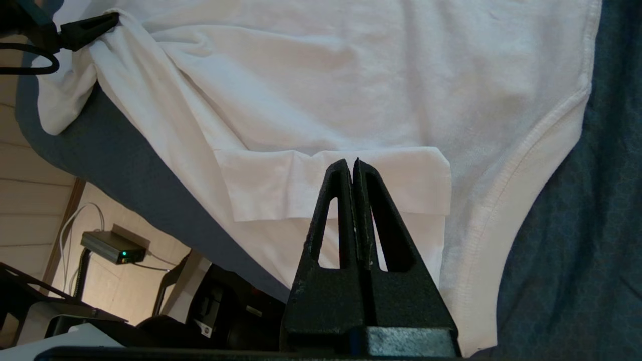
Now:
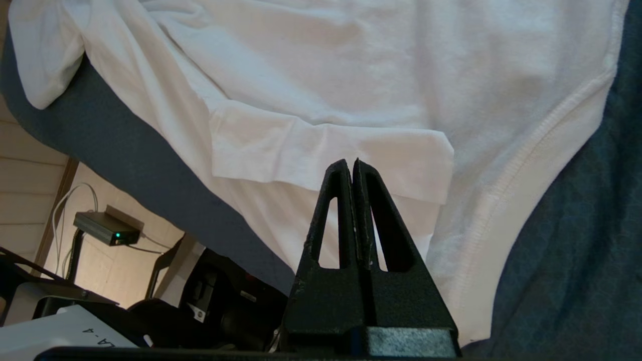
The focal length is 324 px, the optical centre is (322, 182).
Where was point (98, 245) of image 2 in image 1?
[105, 264]
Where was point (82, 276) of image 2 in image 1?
[88, 294]
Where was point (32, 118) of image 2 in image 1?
[45, 143]
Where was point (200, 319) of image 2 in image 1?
[207, 334]
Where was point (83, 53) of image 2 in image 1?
[95, 81]
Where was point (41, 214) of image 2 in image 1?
[48, 234]
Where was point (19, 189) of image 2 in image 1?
[27, 210]
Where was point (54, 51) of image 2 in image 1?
[68, 80]
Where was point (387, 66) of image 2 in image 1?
[381, 88]
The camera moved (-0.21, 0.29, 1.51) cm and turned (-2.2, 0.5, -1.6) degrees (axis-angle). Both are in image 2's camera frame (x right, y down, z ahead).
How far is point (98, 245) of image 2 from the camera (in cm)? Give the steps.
Same point in image 1: (105, 264)
Lens distortion: small
With the camera's turn undone = (105, 264) rotated by (2.2, -0.5, 1.6) degrees = (101, 245)
Shift in x = 101 − 98 = 3 px, too small to triangulate
Estimated depth ≈ 135.2 cm
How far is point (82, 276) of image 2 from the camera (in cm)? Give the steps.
Same point in image 1: (88, 294)
Lens distortion: small
With the camera's turn undone = (88, 294) rotated by (2.2, -0.5, 1.6) degrees = (84, 274)
Shift in x = 84 − 82 = 2 px, too small to triangulate
Estimated depth ≈ 139.0 cm
